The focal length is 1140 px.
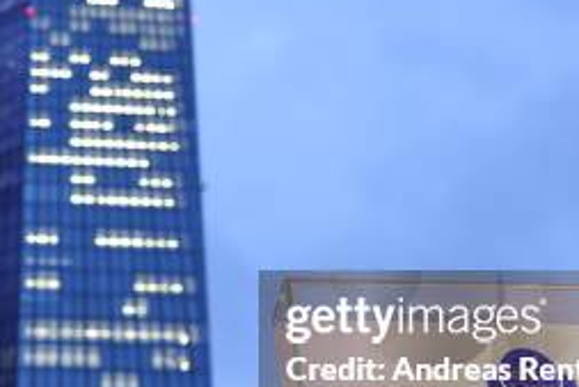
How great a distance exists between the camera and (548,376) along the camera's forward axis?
57.1 ft

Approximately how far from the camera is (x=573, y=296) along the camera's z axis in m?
18.5

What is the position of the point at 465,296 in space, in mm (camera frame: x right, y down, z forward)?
(2623, 1556, 17820)

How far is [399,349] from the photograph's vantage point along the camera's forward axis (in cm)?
1719

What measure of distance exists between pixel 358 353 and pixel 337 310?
30.3 inches

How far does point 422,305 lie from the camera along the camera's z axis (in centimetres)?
1770

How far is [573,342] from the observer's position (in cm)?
1813

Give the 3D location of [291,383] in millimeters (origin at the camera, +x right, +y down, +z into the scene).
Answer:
(19, 2725, 16588)

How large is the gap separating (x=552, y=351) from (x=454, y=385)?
6.20ft

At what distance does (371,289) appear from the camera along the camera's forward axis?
1769 cm

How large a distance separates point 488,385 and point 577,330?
6.40 feet

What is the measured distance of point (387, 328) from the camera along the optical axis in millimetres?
17440

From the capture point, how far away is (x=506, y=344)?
17749 millimetres

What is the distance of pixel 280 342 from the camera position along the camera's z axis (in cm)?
1721

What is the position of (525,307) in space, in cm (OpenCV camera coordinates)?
(358, 176, 1827)
